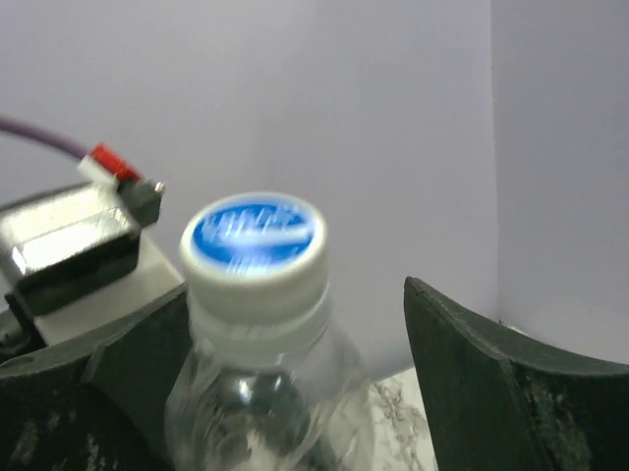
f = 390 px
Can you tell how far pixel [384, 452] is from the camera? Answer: 645 millimeters
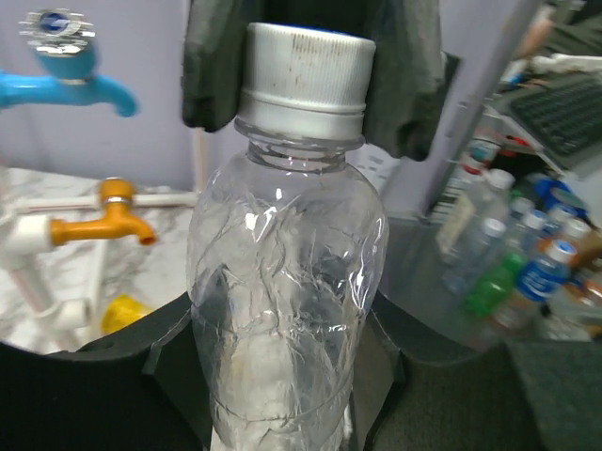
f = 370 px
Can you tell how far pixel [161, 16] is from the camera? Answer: 649 millimeters
